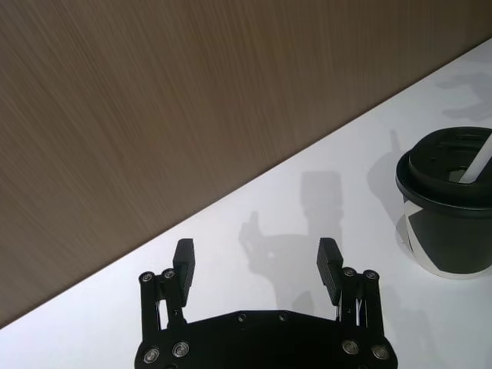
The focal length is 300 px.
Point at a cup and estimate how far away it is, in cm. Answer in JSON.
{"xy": [448, 213], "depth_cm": 20.1}
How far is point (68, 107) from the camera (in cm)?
30.6
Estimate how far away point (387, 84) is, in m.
0.541
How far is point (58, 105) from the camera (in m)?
0.300
